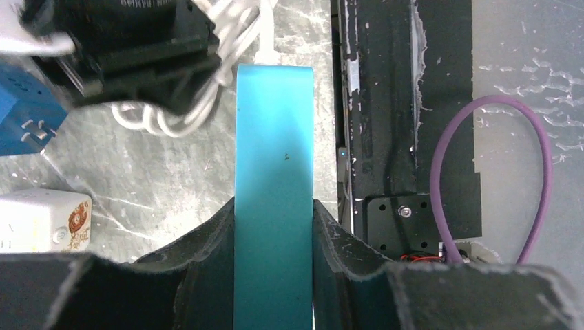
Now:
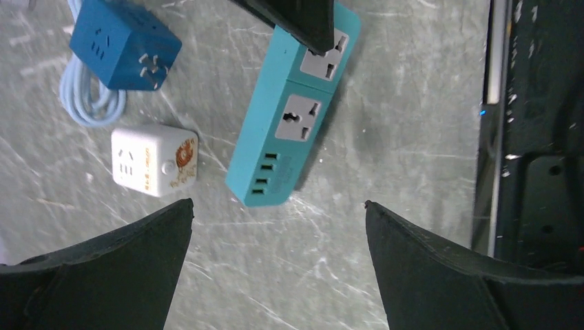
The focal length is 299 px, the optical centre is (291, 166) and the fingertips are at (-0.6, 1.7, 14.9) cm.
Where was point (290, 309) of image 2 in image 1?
out of view
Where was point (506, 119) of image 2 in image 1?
[352, 173]
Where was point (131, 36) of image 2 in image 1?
[15, 105]
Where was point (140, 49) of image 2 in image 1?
[24, 116]
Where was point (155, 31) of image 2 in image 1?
[41, 96]
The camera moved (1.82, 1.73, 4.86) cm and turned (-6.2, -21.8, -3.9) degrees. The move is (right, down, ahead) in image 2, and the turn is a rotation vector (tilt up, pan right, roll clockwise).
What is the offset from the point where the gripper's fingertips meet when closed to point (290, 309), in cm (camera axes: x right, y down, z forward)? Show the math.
Match in image 1: out of view, so can't triangulate
Estimated depth: about 30.4 cm
Right of the camera: about -0.1 cm
Down from the camera: about 14.7 cm
Offset = (right, down, depth) - fingertips = (-0.1, 14.7, 30.4) - (-0.6, 1.7, 14.9) = (0.5, 13.0, 15.5) cm
Between the fingers? no
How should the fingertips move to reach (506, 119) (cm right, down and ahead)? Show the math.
Match in image 1: (352, 173)
Lens distortion: small
With the camera's turn undone = (352, 173) rotated by (6.2, 21.8, 3.9) degrees = (488, 148)
Parallax in y = 148 - 119 = 29 px
Pixels from centre = 148 - 166 = -18 px
Depth = (focal length * move down - pixels from centre * move ahead) / parallax = (299 * 1.73 - (-18) * 4.86) / 29 = (517.27 - (-87.48)) / 29 = 604.75 / 29 = 20.9 cm
Right of the camera: about 15.3 cm
Down from the camera: about -3.4 cm
Offset = (right, down, depth) - fingertips = (15.3, -3.4, 20.9) - (-0.6, 1.7, 14.9) = (15.9, -5.1, 6.0) cm
Between the fingers? no
